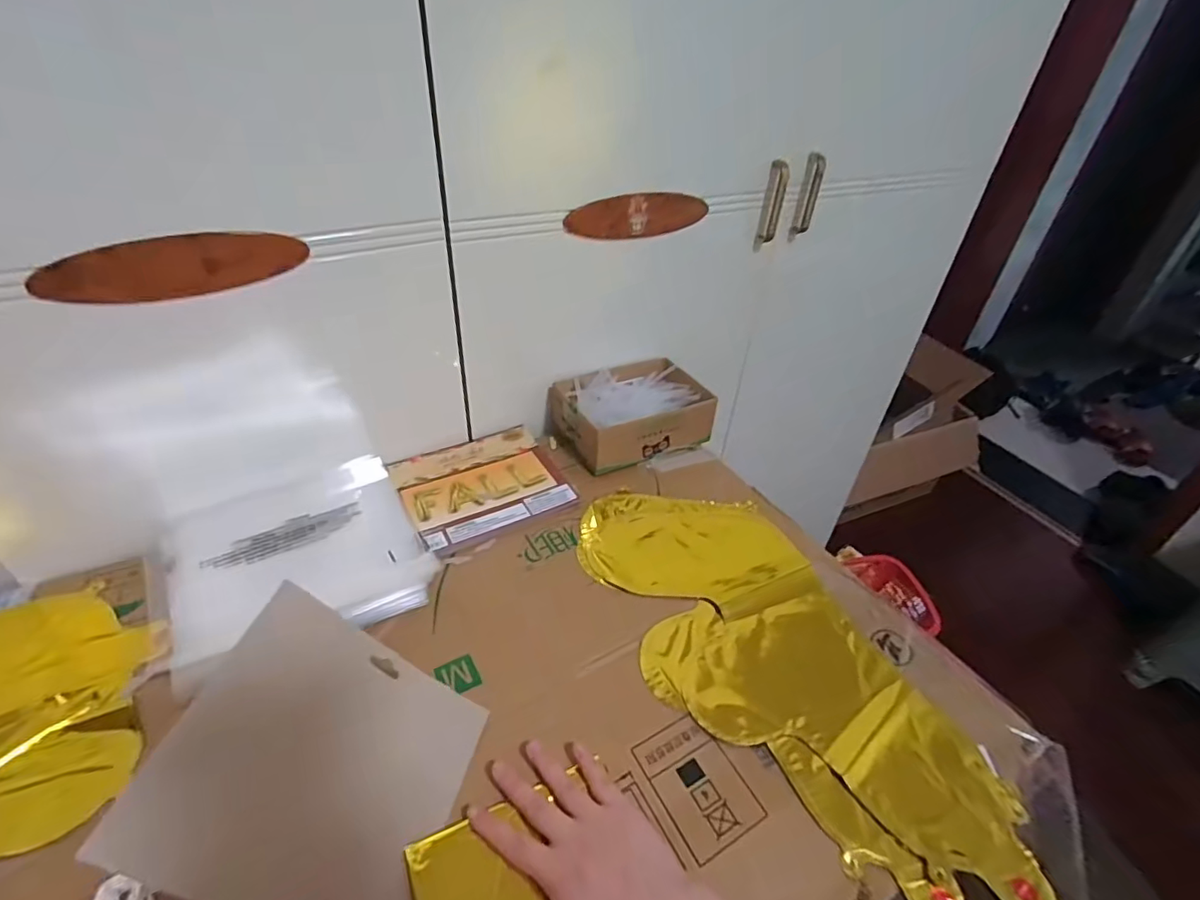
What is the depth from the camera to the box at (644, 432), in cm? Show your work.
Edge pixels: (552, 435), (711, 392)
Actual size parallel to the image plane ~ 21.9 cm
Size in pixels = sqrt((711 - 552)**2 + (435 - 392)**2) = 165 px
Focal length ~ 570 px
Distance = focal length * actual size / size in pixels = 570 * 21.9 / 165 = 75.7 cm
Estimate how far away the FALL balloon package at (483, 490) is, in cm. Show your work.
Edge pixels: (409, 519), (550, 463)
Actual size parallel to the image plane ~ 18.0 cm
Size in pixels = sqrt((550 - 409)**2 + (519 - 463)**2) = 152 px
Distance = focal length * actual size / size in pixels = 570 * 18.0 / 152 = 67.5 cm
